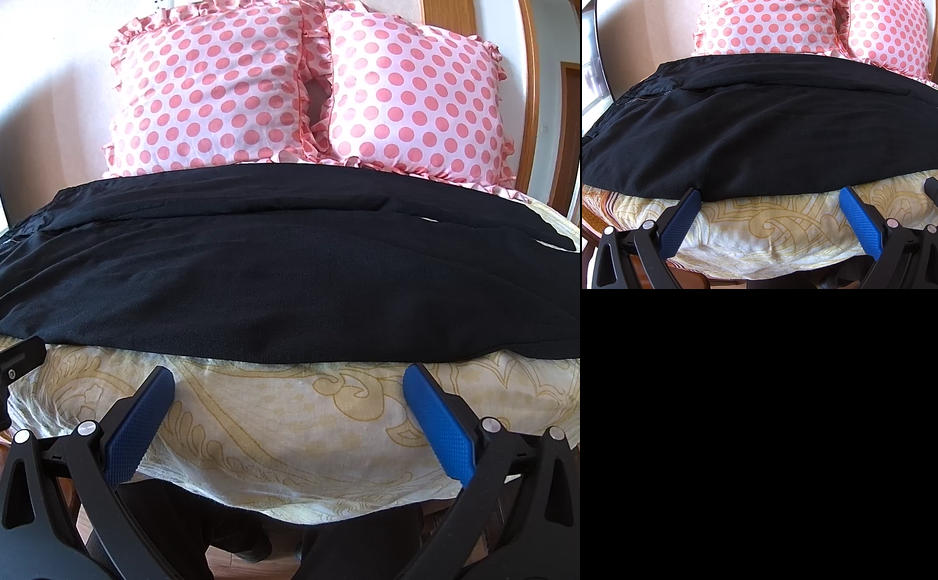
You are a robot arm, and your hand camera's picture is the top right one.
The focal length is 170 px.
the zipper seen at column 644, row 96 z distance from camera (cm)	27.8
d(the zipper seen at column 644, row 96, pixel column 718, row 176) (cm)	28.9
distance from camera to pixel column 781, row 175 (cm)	12.4
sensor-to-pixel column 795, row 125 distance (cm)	16.9
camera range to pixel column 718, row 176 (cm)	12.5
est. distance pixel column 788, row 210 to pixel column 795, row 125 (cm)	9.1
